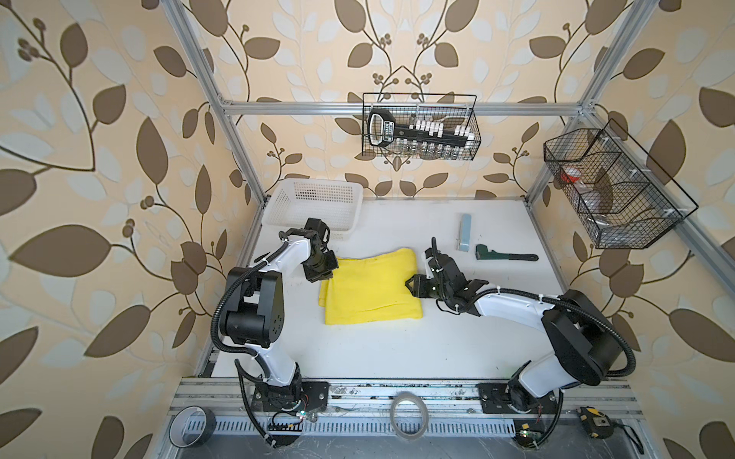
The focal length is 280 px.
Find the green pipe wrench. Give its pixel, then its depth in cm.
(482, 252), 104.5 cm
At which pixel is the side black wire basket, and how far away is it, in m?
(606, 180), 0.813 m
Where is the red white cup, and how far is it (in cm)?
(572, 174), 82.2 cm
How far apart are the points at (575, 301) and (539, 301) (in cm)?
5.5
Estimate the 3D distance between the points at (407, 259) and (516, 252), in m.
0.42
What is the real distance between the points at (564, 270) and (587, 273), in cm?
11.2
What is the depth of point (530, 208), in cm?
127.0
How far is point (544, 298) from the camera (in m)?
0.50
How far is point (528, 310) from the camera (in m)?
0.52
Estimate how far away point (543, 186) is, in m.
1.19
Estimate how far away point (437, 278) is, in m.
0.72
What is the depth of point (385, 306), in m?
0.90
